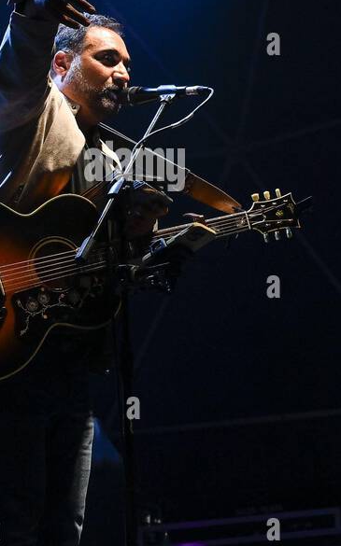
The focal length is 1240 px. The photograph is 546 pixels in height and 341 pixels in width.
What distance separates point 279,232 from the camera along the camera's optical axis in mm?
3672

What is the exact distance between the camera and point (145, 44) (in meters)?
9.39

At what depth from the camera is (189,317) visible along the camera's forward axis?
9546 mm

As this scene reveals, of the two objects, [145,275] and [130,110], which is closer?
[145,275]

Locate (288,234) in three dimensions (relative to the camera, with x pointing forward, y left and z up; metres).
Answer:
(3.66, -0.35, 0.11)

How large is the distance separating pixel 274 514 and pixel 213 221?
15.4 ft

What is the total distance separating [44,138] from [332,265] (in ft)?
18.2

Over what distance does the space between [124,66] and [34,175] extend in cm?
74

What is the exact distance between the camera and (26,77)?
351 cm

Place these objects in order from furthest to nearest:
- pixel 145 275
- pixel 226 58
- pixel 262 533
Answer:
pixel 226 58
pixel 262 533
pixel 145 275

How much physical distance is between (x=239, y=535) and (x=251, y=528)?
0.36ft

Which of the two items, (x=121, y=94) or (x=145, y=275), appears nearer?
(x=145, y=275)

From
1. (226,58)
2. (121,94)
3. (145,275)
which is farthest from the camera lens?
(226,58)

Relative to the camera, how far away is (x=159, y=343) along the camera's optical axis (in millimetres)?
9714

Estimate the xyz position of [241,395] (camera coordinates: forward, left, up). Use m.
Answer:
(9.31, -0.53, -0.91)

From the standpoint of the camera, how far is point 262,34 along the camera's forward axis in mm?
9280

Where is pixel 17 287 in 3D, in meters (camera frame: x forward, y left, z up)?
(3.43, 0.43, -0.04)

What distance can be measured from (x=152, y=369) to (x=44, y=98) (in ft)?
20.6

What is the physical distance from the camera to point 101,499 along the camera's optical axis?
20.6 ft

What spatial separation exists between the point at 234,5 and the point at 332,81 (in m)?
0.95

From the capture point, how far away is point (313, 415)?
909 cm

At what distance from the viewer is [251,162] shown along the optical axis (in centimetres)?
955
